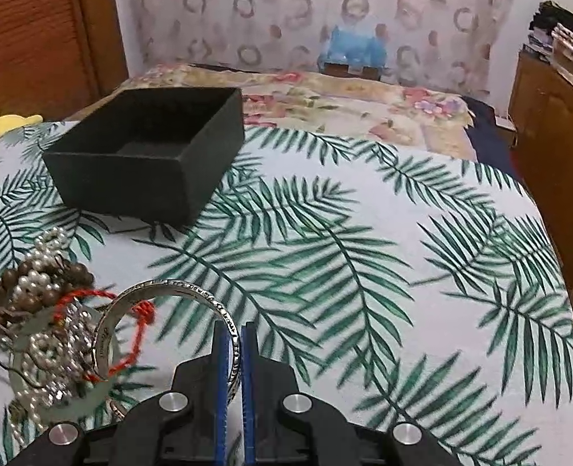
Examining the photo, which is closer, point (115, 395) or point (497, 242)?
point (115, 395)

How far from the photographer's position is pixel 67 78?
41.85 inches

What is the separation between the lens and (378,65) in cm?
174.0

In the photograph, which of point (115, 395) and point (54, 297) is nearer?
point (115, 395)

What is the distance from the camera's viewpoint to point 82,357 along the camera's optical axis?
156 millimetres

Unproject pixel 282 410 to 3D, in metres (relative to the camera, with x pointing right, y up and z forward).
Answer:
(0.000, -0.042, 0.075)

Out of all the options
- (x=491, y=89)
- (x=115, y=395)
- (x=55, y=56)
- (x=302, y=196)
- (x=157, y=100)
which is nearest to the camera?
(x=115, y=395)

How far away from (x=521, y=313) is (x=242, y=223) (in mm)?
204

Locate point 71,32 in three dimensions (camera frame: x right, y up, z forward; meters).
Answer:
(-0.793, 0.800, 1.010)

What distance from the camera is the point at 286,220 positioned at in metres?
0.249

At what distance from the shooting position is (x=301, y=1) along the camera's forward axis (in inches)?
67.03

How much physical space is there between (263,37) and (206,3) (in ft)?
1.372

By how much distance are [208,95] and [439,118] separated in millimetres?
1066

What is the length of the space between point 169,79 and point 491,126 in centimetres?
127.5

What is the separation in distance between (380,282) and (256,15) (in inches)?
81.45

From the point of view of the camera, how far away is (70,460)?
0.164 ft

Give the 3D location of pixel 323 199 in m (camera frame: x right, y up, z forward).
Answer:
(0.028, 0.025, 0.268)

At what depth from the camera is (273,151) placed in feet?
1.052

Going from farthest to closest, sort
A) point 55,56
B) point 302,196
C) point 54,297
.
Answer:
point 55,56
point 302,196
point 54,297

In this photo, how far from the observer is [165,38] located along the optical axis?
197.4 centimetres

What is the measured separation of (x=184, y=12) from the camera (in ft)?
6.015

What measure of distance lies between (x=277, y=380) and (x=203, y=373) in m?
0.021

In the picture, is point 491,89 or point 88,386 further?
point 491,89
